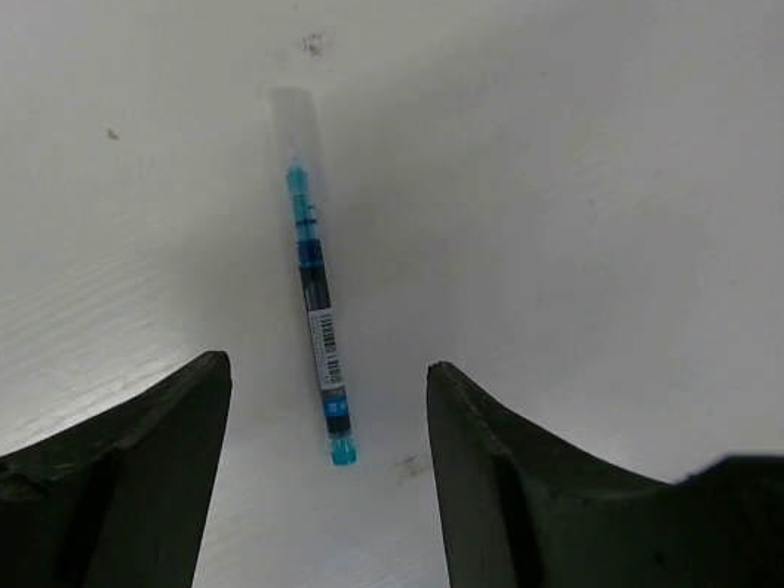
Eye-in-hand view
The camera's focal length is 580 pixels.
<question>How far away along the pointing direction is the pen near (x=316, y=314) from the gripper fingertips?</question>
<answer>Approximately 5.3 centimeters.</answer>
<question>what's the side-to-side gap from the fingers to the pen near (x=316, y=314)</question>
<answer>That's 0.6 centimeters left.</answer>
